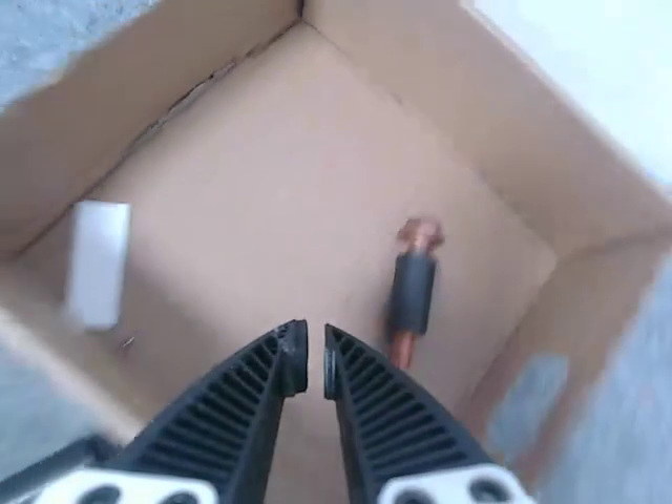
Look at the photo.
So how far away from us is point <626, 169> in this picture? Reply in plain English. 18.3 centimetres from the camera.
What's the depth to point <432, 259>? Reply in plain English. Looks like 21.0 centimetres.
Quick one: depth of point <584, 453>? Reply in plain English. About 23.3 centimetres from the camera.
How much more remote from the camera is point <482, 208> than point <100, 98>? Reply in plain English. Roughly 8.1 centimetres.
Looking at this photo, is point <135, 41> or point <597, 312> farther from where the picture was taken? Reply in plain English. Looks like point <597, 312>.
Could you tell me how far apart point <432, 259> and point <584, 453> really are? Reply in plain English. Best guess: 12.6 centimetres.
